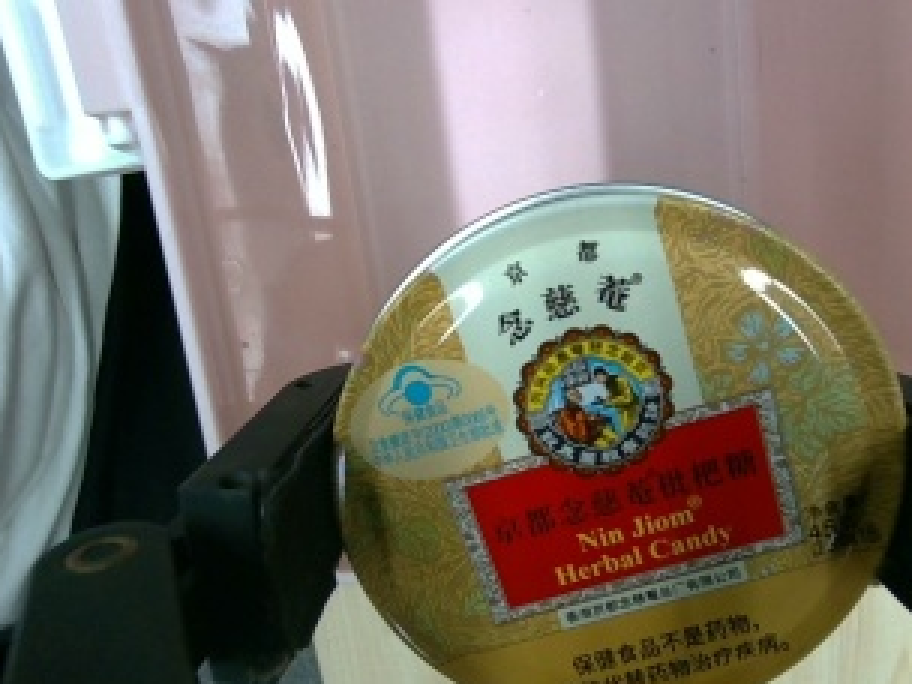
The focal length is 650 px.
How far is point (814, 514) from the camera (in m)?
0.068
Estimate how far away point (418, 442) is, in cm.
6.7
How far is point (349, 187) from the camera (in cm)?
23.3
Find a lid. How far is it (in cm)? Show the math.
Position in the image: (619, 421)
Edge pixels: (343, 451), (901, 451)
Size in the image = 901 - 343 = 558 px
Real size ≈ 5.9 cm
Distance = focal length · real size / size in the image = 650 · 5.9 / 558 = 6.9 cm
